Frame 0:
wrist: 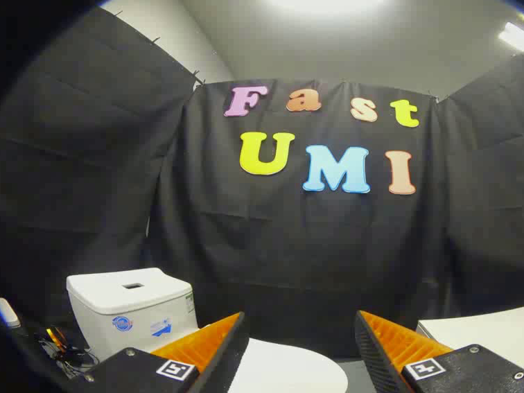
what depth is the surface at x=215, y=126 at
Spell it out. one thousand three hundred twenty-eight millimetres
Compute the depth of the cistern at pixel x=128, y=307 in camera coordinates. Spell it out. four hundred two millimetres
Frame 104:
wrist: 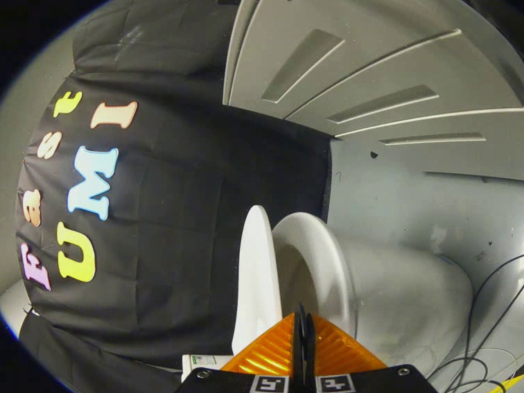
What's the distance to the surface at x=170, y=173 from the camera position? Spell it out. nine hundred eighty-eight millimetres
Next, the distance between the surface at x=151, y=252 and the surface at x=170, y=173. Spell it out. four hundred eighteen millimetres
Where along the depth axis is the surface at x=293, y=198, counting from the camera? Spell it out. one thousand one hundred twenty-four millimetres
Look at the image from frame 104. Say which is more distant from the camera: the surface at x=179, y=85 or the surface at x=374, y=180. the surface at x=179, y=85
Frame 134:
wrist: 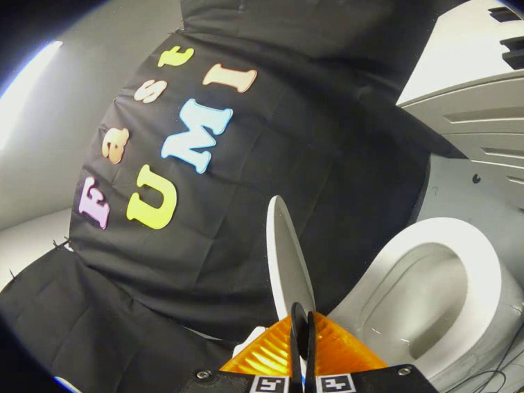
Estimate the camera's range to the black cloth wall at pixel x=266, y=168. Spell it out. one thousand twenty-nine millimetres
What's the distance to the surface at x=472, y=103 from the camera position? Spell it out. one hundred ninety-two millimetres
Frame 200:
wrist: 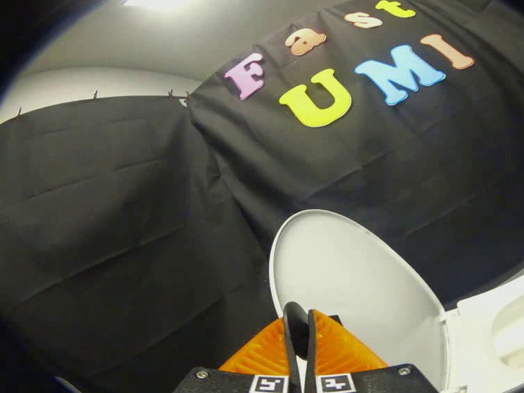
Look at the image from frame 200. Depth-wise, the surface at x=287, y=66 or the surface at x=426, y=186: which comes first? the surface at x=426, y=186
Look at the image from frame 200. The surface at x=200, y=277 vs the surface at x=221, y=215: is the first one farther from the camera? no
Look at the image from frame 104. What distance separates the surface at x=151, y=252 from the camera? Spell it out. nine hundred twenty-seven millimetres
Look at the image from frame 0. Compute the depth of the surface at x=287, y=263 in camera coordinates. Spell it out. one thousand ninety millimetres
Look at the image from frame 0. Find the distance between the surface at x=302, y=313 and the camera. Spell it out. one thousand twenty-one millimetres
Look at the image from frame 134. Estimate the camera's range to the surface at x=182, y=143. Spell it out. one thousand fifty-two millimetres
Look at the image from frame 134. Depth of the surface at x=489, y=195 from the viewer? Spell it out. five hundred thirty-two millimetres
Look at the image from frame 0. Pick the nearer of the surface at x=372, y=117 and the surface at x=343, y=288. the surface at x=343, y=288
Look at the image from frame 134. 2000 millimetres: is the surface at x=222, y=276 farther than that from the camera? no
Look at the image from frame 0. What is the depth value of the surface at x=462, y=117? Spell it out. eight hundred ninety-two millimetres
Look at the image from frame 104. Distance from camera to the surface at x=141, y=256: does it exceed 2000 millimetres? no
